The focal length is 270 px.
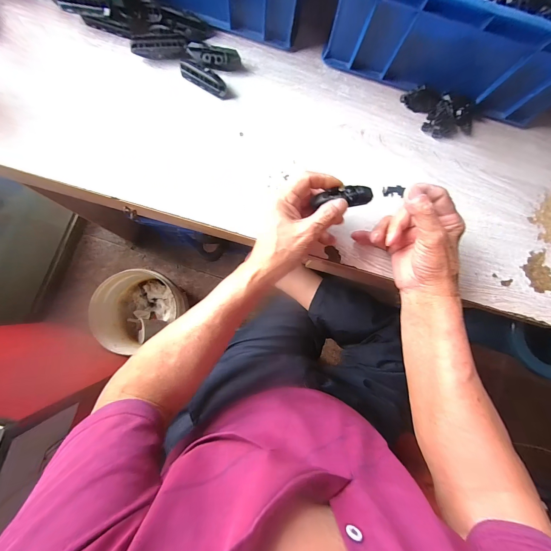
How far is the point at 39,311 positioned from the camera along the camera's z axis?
102.8 cm

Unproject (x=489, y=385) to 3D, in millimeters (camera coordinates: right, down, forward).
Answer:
(1178, 607, 1484)

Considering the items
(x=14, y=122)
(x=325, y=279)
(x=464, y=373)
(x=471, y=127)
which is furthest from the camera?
(x=325, y=279)

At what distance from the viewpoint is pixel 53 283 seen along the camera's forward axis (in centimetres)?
104.4

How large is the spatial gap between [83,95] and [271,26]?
0.276 metres

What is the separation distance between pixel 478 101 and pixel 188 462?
22.89 inches

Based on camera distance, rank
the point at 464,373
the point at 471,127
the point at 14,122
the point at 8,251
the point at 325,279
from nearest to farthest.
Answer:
1. the point at 464,373
2. the point at 14,122
3. the point at 471,127
4. the point at 325,279
5. the point at 8,251

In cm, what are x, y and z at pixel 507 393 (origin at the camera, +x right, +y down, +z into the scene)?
(122.2, 62.2, 142.2)

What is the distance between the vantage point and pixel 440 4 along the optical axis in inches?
11.44

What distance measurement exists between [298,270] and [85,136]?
39.5cm

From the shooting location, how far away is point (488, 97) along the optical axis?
38.7cm

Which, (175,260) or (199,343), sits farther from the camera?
(175,260)

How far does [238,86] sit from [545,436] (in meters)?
1.958

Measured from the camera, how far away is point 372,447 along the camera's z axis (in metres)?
0.311

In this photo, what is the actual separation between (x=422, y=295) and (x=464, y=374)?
90 mm

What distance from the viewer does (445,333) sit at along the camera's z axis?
292 mm

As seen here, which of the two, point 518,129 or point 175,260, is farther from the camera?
point 175,260

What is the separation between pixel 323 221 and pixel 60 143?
1.181 feet

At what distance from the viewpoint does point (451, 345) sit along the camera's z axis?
0.289 m

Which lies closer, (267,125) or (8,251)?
(267,125)

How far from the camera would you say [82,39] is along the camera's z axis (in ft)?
1.221

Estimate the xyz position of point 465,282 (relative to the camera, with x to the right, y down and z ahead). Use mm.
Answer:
(270, 10, 384)

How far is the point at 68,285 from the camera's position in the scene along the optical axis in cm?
107.2
